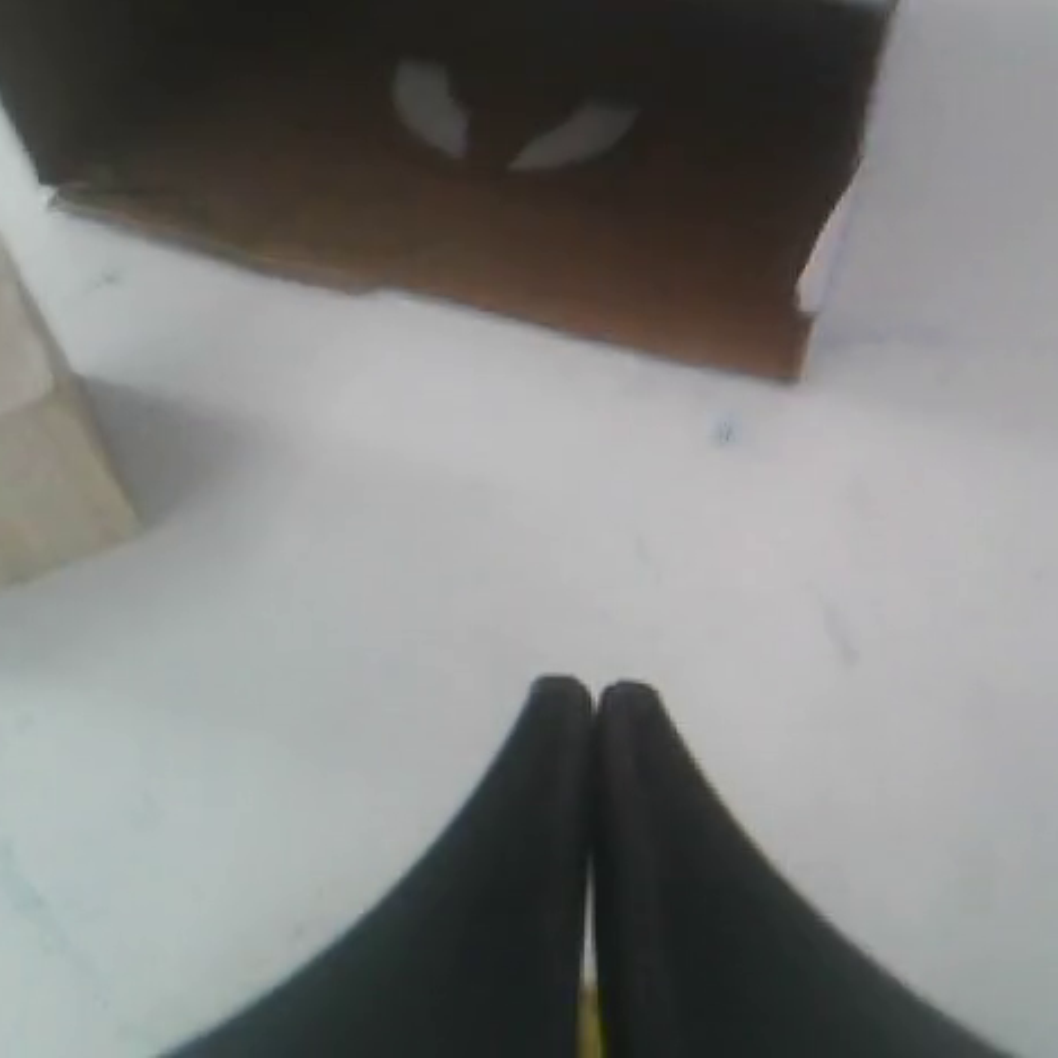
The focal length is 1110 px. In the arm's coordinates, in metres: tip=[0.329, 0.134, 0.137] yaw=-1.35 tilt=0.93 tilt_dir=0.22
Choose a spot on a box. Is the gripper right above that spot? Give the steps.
Box: pixel (610, 156)
Where the gripper would land: (571, 972)
Offset right in the image ≈ 0.007 m
Offset up in the image ≈ 0.247 m
Image right, in the arm's axes = (cos(yaw), sin(yaw)) = (cos(-1.35), sin(-1.35)) = (0.219, -0.976)
Image up, in the arm's axes = (-sin(yaw), cos(yaw)) = (0.976, 0.219)
Move = offset right × image right + offset up × image up = 0.007 × (0.219, -0.976) + 0.247 × (0.976, 0.219) = (0.243, 0.047) m
Goal = tip + move = (0.329, 0.134) + (0.243, 0.047) = (0.572, 0.181) m
Distance to move = √(0.243² + 0.047²) = 0.248 m
Lined up (within 0.02 m)? 0.248 ≥ 0.02, so no
